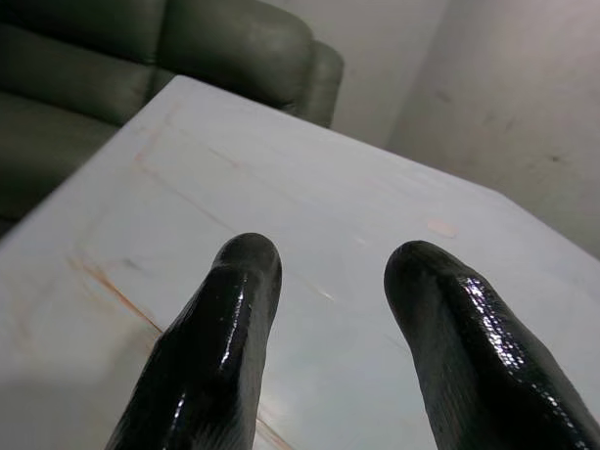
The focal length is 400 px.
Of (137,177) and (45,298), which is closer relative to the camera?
(45,298)

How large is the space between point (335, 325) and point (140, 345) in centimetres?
11.8

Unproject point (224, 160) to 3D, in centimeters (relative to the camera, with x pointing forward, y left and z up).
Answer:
(43.7, 8.2, 7.0)

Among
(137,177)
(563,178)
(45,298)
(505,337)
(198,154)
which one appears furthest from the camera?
(563,178)

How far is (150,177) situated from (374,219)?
0.784ft

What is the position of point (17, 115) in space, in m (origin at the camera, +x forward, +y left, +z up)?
(1.034, 0.730, 0.282)

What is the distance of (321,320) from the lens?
25.3 cm

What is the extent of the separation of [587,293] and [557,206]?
0.508 m

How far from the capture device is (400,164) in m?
0.781

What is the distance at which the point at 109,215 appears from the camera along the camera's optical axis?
268 mm

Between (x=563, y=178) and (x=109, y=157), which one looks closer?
(x=109, y=157)

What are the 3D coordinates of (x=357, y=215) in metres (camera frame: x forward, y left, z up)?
(0.437, -0.064, 0.010)

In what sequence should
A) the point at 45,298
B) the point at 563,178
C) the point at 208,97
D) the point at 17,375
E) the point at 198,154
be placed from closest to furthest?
the point at 17,375 → the point at 45,298 → the point at 198,154 → the point at 208,97 → the point at 563,178

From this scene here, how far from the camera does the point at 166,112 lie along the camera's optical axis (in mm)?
521

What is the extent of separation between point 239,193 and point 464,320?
12.80 inches

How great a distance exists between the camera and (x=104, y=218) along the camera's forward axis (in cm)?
26.4

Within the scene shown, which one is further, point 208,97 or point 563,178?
point 563,178

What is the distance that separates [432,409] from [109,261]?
0.203 m

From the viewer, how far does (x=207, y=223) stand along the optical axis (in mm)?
307

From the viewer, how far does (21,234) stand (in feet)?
0.727

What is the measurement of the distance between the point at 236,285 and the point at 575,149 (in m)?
1.062

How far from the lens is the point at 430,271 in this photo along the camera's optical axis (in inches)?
3.22

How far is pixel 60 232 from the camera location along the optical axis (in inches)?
9.27
